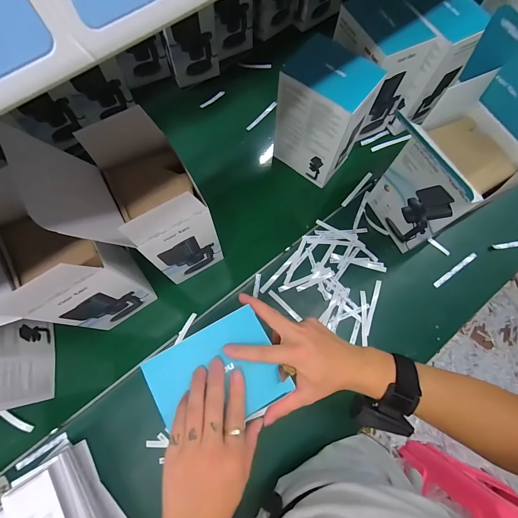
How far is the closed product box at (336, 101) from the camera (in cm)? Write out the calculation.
Opposite edges: (348, 50), (286, 165)
Actual span: about 26.8 cm
Span in pixels = sqrt((348 - 286)^2 + (165 - 50)^2) = 131 px
Focal length: about 290 px
Depth = focal length * actual span / span in pixels = 290 * 26.8 / 131 = 59.3 cm
